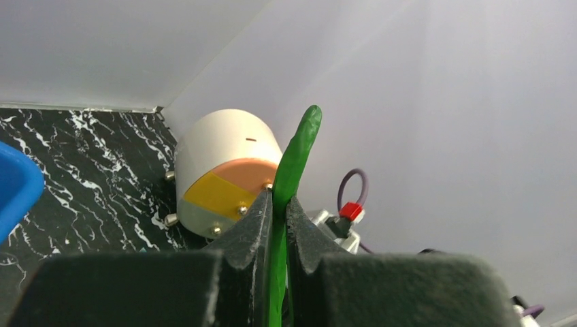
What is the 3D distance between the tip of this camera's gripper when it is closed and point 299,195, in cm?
65.0

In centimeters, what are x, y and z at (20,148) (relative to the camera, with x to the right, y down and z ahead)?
(-41.6, -2.8, 45.9)

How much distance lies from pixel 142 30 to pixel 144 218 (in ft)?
1.212

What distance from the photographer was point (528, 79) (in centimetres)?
59.8

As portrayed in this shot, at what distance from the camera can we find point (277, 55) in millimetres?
770

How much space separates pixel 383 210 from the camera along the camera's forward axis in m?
0.732

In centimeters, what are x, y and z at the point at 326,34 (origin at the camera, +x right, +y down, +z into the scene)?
(10.7, -32.7, 72.6)

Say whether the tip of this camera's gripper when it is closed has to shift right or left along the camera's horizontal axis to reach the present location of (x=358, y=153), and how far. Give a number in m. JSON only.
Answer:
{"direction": "right", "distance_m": 0.189}

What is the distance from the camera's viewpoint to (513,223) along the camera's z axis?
642 millimetres

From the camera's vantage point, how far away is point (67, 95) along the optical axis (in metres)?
0.585

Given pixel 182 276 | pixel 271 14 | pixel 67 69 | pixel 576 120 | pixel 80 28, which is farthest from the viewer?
pixel 271 14

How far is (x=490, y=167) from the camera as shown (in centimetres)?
64.1

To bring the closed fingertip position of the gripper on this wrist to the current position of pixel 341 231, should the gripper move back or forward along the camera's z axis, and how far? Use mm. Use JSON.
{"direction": "forward", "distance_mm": 141}

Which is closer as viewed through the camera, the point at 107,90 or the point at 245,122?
the point at 245,122

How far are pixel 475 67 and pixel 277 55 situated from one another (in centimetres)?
46.0

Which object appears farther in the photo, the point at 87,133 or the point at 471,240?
the point at 471,240

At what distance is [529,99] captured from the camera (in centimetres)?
60.2

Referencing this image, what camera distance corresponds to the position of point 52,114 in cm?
54.9

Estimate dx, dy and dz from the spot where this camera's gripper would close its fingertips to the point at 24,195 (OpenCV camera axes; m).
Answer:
(-0.263, 0.012, 0.148)

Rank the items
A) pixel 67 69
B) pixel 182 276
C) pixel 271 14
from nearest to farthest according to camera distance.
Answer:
pixel 182 276
pixel 67 69
pixel 271 14

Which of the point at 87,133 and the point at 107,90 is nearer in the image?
the point at 87,133

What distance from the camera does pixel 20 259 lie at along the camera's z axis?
0.369 meters

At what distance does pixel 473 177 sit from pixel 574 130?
197mm

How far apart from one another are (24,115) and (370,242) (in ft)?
2.530

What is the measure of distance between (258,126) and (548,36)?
609mm

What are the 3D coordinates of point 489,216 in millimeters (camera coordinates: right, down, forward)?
(465, 112, 655)
